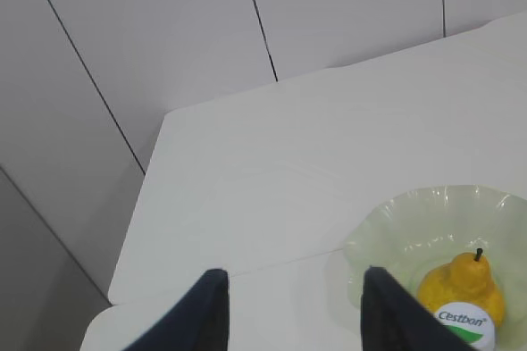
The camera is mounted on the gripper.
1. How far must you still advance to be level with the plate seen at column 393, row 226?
35.8 centimeters
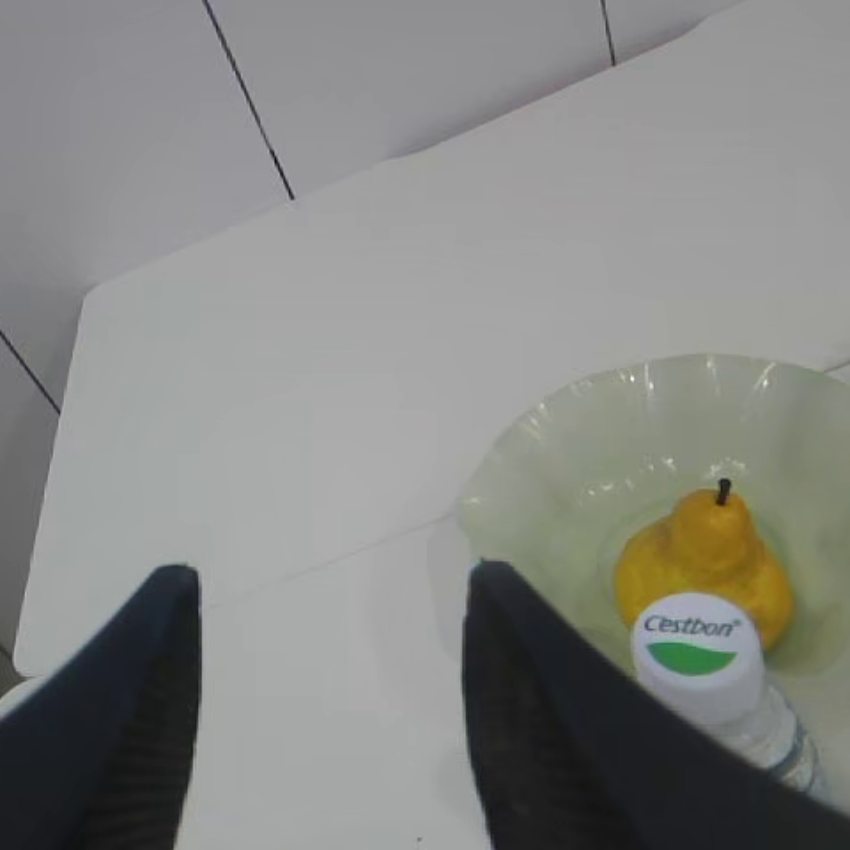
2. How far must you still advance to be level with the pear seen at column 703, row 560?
23.0 centimeters
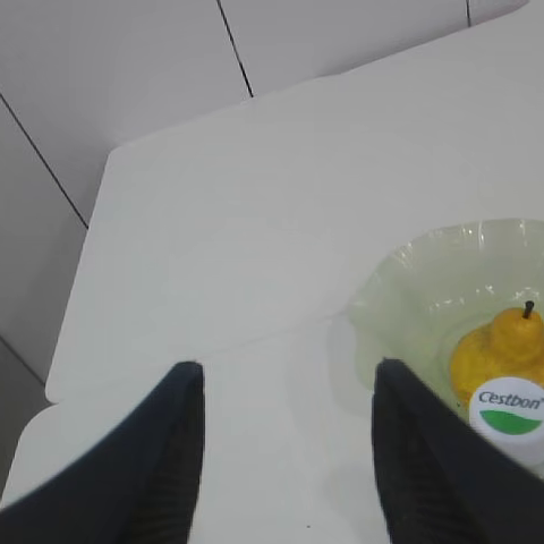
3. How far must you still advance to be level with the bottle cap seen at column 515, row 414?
7.7 centimeters
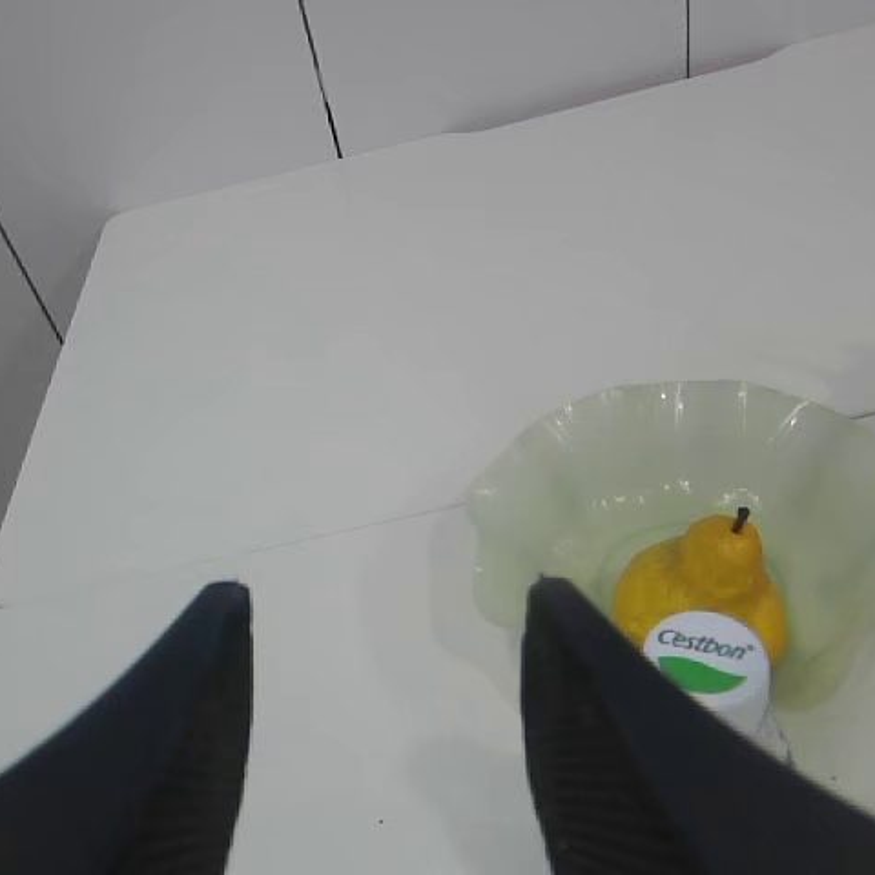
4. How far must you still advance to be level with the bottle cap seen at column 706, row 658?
9.9 centimeters
